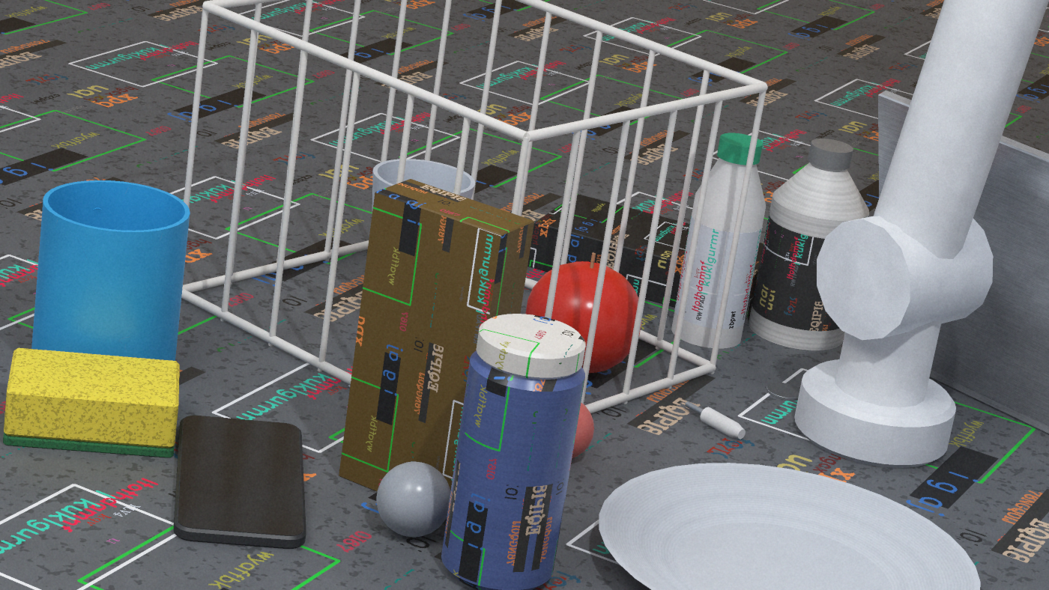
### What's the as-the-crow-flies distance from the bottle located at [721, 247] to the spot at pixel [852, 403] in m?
Measured point to point, the bottle located at [721, 247] and the spot at pixel [852, 403] are 0.2 m apart.

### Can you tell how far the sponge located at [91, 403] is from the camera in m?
The sponge located at [91, 403] lies at roughly 1.5 m from the camera.

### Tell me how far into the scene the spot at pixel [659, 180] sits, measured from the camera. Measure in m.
The spot at pixel [659, 180] has a depth from the camera of 1.6 m.

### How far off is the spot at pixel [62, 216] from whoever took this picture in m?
The estimated depth of the spot at pixel [62, 216] from the camera is 1.5 m.

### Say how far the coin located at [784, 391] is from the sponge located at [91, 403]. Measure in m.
The actual distance between the coin located at [784, 391] and the sponge located at [91, 403] is close to 0.5 m.

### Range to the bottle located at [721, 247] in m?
The bottle located at [721, 247] appears at a camera distance of 1.8 m.

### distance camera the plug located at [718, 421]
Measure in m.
The z-distance from the camera to the plug located at [718, 421] is 1.6 m.

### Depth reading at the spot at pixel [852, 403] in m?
In this image, the depth of the spot at pixel [852, 403] is roughly 1.6 m.

